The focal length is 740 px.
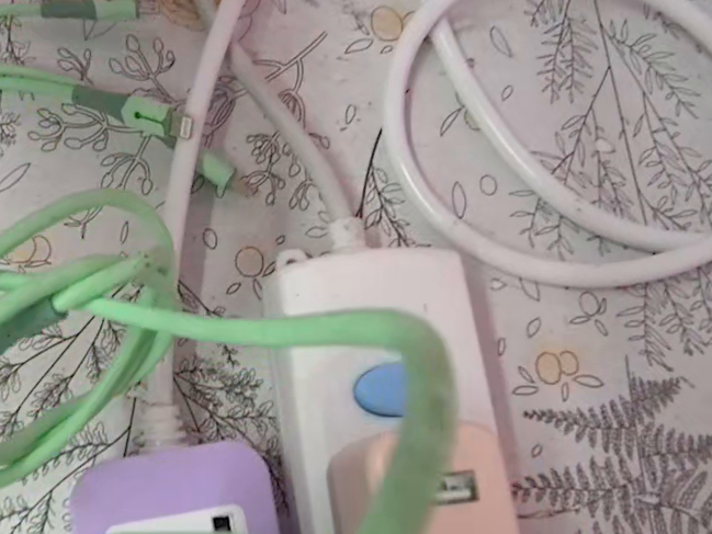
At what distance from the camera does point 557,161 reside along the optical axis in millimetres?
263

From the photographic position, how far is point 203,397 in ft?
0.683

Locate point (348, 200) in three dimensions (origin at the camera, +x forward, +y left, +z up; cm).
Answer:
(23.9, 0.5, 2.0)

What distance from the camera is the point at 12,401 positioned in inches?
7.57

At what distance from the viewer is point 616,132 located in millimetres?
272

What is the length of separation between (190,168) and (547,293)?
0.116m

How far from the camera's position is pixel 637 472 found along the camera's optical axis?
0.238 meters

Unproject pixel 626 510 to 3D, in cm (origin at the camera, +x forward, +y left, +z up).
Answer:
(23.4, -7.3, -6.5)

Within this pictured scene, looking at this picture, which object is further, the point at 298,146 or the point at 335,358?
the point at 298,146

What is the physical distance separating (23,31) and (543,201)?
0.176 metres

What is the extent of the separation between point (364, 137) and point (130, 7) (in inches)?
3.43

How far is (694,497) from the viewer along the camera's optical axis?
0.241 m

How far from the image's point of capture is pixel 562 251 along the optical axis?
0.253m

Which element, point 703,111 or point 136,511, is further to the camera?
point 703,111

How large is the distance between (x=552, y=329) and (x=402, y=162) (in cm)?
6.6

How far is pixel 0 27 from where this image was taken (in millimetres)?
224

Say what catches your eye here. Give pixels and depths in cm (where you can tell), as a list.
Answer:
- white power strip (376,280): 20.0 cm
- purple strip (138,477): 16.9 cm
- green cable (429,433)

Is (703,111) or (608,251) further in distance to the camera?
(703,111)
